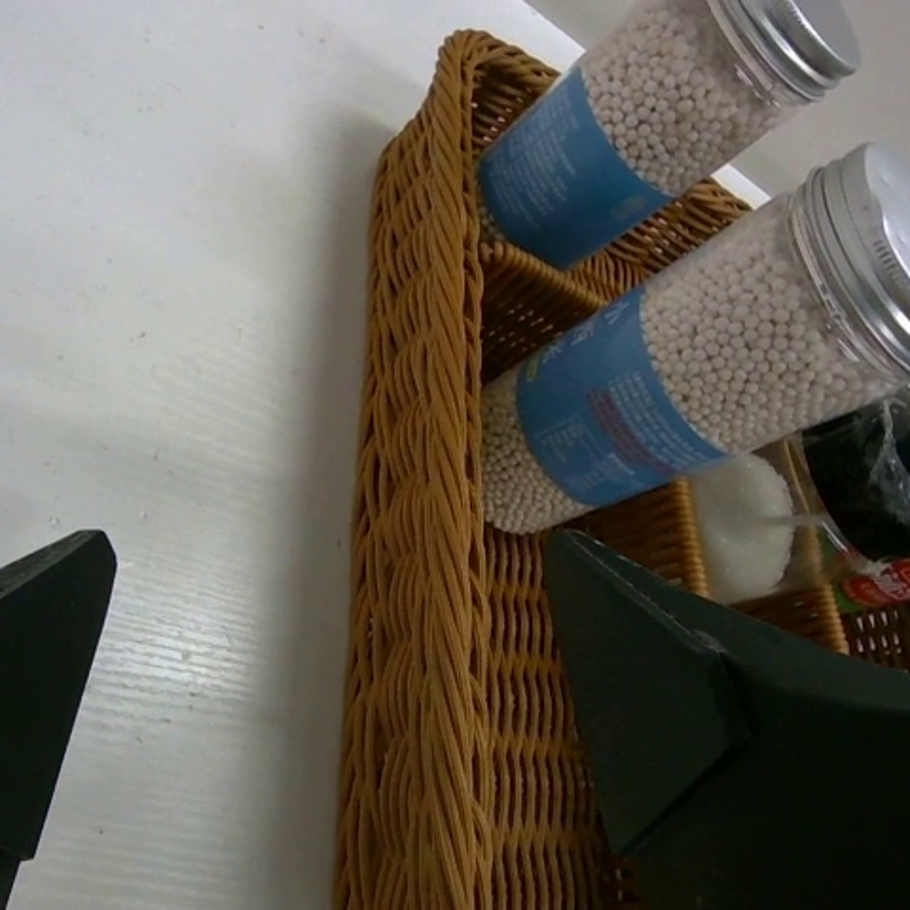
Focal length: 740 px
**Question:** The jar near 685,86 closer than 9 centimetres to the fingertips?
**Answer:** No.

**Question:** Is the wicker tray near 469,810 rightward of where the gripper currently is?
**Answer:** Yes.

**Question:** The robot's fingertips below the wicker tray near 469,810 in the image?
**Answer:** No.

